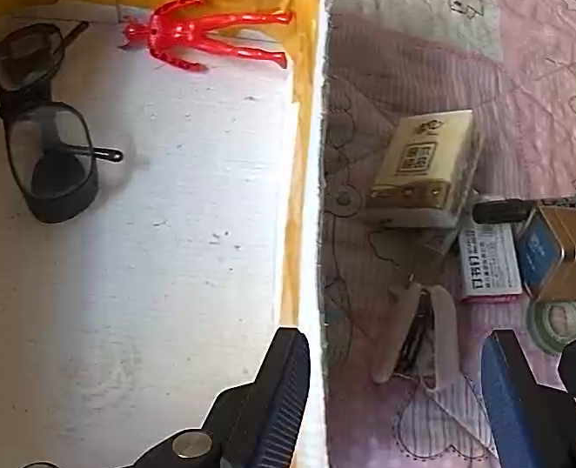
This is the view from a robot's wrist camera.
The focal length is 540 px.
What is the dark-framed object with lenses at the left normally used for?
Wearing over the eyes
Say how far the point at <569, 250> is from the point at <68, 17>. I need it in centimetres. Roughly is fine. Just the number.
36
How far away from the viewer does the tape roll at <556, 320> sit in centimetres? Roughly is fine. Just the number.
32
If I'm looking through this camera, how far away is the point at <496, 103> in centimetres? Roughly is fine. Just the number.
38
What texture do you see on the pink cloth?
Quilted, with stitched lines
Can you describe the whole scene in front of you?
On the left is a white surface with yellowish edging, holding a red toy figure and a pair of dark-framed glasses. On the right, a pink quilted cloth holds several small boxes, a pale pink clip-like object and a few other small items. Two dark ridged gripper fingers reach in from the bottom.
